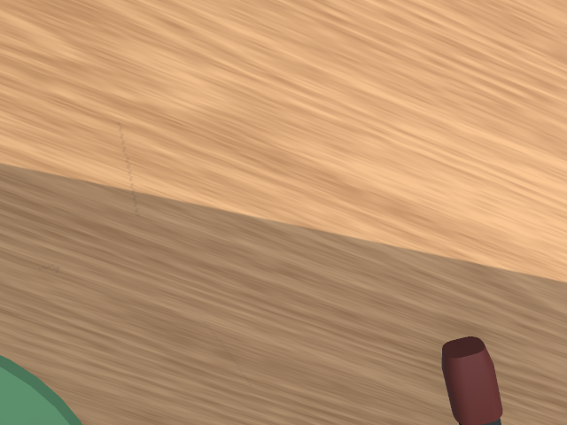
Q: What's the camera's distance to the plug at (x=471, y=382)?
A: 0.129 meters.
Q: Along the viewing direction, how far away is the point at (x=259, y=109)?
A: 0.119 meters.
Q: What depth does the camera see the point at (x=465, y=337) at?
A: 0.135 meters.
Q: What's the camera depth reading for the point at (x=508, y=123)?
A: 0.121 meters.
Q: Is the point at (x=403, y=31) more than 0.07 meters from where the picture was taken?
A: Yes.
